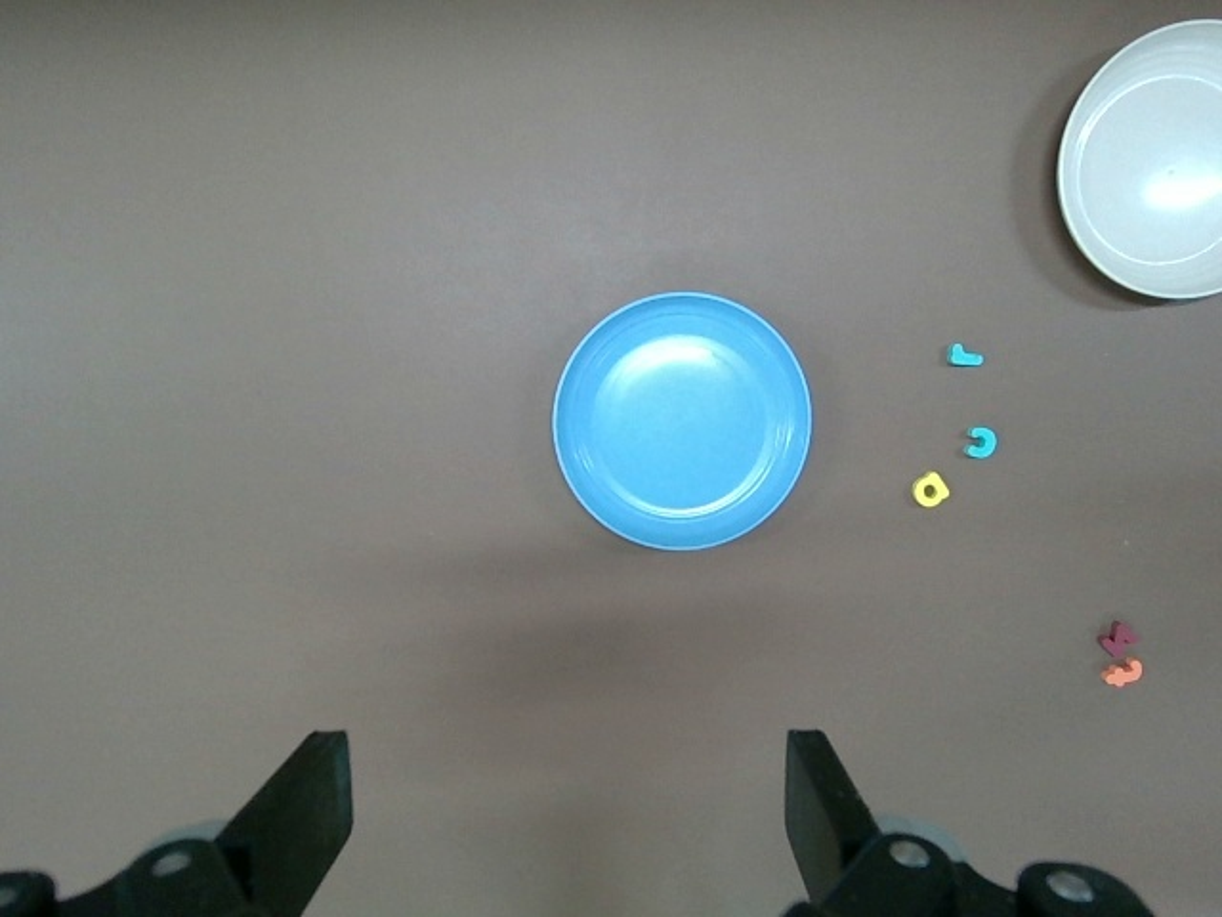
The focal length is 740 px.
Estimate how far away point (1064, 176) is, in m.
0.55
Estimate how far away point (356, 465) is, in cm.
58.9
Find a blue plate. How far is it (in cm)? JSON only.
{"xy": [680, 419], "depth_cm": 58.5}
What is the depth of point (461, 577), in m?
0.60
